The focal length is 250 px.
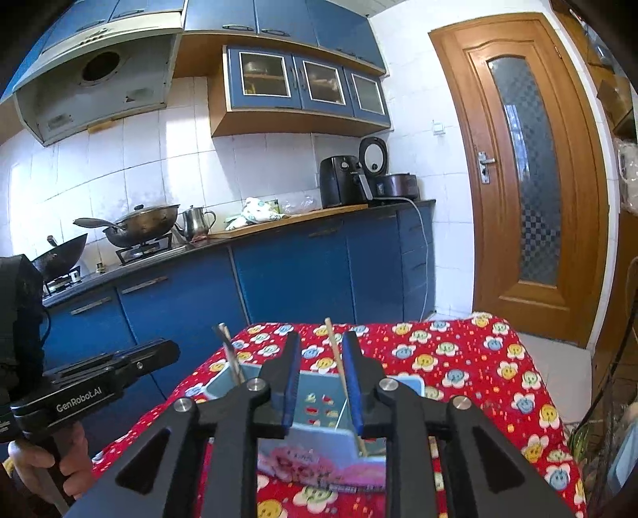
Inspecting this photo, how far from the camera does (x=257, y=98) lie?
84.8 centimetres

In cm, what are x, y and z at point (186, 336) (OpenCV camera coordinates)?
(-41.1, 18.4, 66.0)

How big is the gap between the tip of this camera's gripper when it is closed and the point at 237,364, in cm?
15.1

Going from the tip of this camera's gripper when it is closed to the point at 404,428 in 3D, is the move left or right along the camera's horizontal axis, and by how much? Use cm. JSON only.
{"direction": "right", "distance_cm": 2.3}

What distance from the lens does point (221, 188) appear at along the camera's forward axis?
1128 millimetres

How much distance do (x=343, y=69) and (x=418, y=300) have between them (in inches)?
60.03

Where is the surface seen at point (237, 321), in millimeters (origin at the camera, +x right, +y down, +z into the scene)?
(-269, 147, 763)

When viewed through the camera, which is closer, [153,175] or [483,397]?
[483,397]

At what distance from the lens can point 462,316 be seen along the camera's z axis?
143.7 centimetres

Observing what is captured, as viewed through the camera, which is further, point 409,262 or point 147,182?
point 409,262

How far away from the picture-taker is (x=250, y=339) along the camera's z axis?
1.629 feet

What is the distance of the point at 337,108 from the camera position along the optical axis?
1105 millimetres

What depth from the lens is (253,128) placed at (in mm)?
1094

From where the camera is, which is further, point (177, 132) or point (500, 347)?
point (177, 132)

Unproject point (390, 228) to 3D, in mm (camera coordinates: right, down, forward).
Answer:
(351, -242, 1165)

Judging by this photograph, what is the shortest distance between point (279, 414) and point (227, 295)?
0.720 meters

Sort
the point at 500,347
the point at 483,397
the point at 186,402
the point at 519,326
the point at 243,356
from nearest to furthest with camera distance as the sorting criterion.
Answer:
the point at 186,402, the point at 483,397, the point at 500,347, the point at 243,356, the point at 519,326

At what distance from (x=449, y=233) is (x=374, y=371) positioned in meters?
1.526

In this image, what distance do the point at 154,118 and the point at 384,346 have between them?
1.387 meters

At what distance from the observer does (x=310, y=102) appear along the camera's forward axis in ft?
3.295

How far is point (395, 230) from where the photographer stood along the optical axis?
3.905 feet

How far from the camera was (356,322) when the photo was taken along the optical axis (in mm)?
1102

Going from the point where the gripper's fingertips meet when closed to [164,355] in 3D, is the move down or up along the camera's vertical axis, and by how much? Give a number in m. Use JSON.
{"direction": "down", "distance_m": 0.023}

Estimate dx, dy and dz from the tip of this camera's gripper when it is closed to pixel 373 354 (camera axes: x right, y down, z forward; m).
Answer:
(0.087, 0.093, 0.257)

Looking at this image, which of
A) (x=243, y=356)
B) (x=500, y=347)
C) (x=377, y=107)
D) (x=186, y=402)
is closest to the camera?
(x=186, y=402)

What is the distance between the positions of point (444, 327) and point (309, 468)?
1.151 feet

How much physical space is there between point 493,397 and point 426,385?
0.098 metres
